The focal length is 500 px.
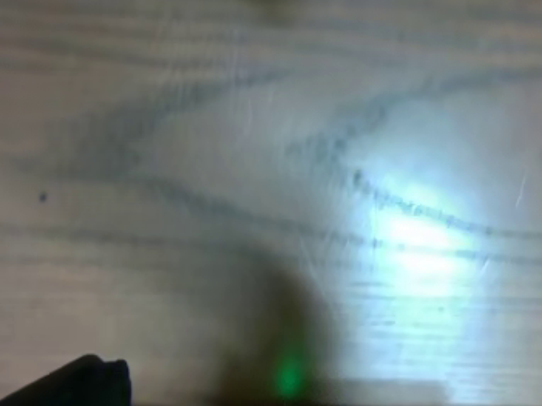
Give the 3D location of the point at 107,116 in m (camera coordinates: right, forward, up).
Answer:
(-0.063, 0.209, 0.034)

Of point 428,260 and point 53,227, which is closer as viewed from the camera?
point 428,260

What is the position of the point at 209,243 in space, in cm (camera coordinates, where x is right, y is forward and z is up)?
(-2.6, 23.1, -1.8)

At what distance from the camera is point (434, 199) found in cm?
20.1

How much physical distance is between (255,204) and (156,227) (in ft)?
0.154

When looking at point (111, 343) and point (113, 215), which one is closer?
point (113, 215)

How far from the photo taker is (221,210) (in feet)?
0.726

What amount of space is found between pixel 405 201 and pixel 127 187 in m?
0.117

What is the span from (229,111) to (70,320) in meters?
0.144

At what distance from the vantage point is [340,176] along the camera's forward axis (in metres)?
0.203

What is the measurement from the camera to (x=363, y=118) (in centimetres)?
19.0

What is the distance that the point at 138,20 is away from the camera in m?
0.188

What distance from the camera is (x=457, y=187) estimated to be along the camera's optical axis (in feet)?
0.645

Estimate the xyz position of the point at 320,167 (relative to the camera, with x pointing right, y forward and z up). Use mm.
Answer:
(20, 203, 14)

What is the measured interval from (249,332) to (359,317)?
5.6 cm

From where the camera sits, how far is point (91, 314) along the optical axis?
0.264 metres

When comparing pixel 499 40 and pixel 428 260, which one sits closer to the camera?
pixel 499 40

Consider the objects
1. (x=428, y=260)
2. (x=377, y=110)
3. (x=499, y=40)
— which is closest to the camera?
(x=499, y=40)

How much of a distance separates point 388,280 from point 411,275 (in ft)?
0.036

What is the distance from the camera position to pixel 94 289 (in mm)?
256

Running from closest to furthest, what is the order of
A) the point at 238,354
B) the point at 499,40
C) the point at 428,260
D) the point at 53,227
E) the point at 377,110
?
1. the point at 499,40
2. the point at 377,110
3. the point at 428,260
4. the point at 53,227
5. the point at 238,354

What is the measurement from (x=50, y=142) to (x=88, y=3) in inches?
2.38

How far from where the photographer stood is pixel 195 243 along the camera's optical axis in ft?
0.761
